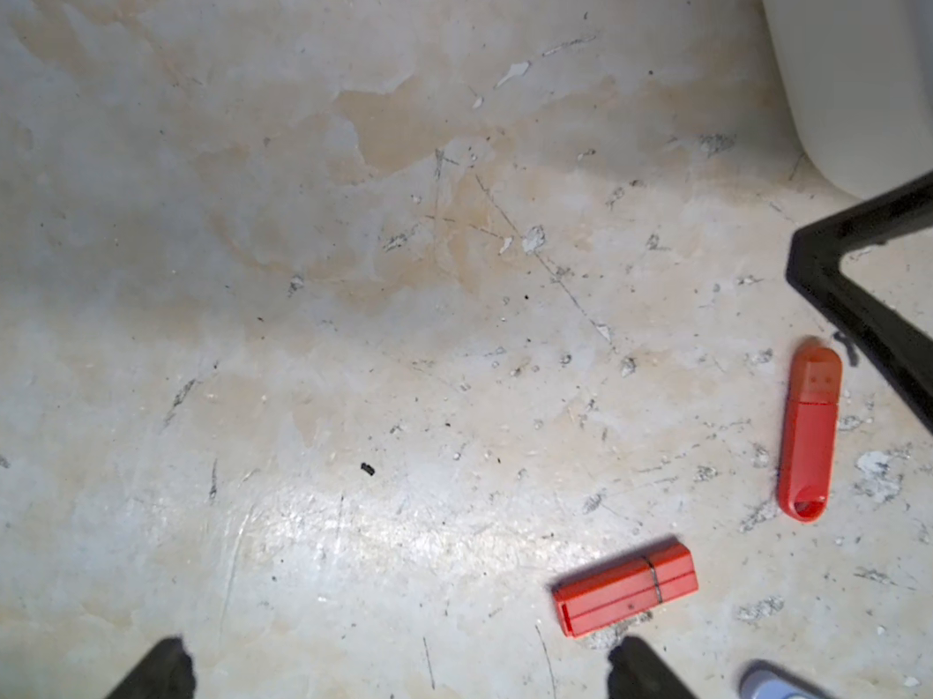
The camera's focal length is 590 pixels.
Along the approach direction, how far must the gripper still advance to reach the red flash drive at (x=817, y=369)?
The forward distance from the fingertips along the gripper's axis to the red flash drive at (x=817, y=369) is 0.133 meters.
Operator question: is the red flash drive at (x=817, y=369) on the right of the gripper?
yes
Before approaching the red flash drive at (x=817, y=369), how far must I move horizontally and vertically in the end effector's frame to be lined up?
Aligning the claw with the red flash drive at (x=817, y=369) in gripper coordinates takes 0.151 meters right and 0.028 meters down.
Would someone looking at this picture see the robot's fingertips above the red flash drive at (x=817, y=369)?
No.
